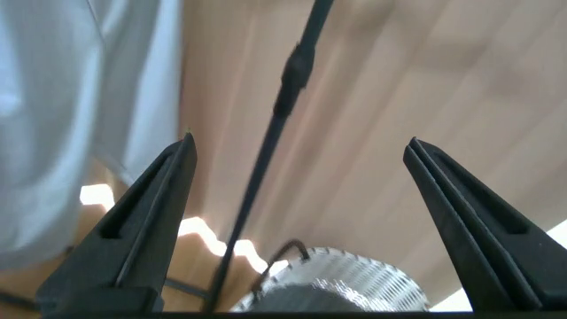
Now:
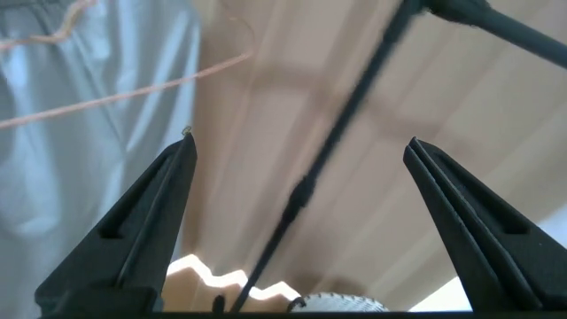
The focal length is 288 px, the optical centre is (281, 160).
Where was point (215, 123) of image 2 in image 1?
[215, 31]
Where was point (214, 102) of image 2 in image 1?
[214, 0]
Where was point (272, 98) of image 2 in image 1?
out of view
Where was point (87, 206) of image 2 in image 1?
[55, 103]
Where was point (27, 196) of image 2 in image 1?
out of view
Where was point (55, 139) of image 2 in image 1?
out of view
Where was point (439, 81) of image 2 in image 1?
out of view
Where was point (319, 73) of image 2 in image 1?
out of view
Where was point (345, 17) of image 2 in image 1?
out of view
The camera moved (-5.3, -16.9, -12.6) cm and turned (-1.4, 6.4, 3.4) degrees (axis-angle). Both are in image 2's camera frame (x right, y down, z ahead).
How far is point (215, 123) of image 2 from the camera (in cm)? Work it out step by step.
Match in image 1: (215, 31)
Lens distortion: small
With the camera's turn undone = (215, 31) rotated by (1.4, -6.4, -3.4) degrees = (171, 23)
Shift in y = 23 - 123 = -100 px
Pixels from centre = 23 - 160 = -137 px
Depth = (focal length × move down - pixels from centre × move ahead) / shift = (288 × (-16.9) - (-137) × (-12.6)) / (-100) = (-4867.2 - 1726.2) / (-100) = -6593.4 / (-100) = 65.9 cm
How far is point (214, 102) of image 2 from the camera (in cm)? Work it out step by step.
Match in image 1: (214, 0)
Lens distortion: small
With the camera's turn undone = (214, 0) rotated by (1.4, -6.4, -3.4) degrees = (168, -10)
Shift in y = -10 - 102 = -112 px
Pixels from centre = -10 - 160 = -170 px
Depth = (focal length × move down - pixels from centre × move ahead) / shift = (288 × (-16.9) - (-170) × (-12.6)) / (-112) = (-4867.2 - 2142) / (-112) = -7009.2 / (-112) = 62.6 cm
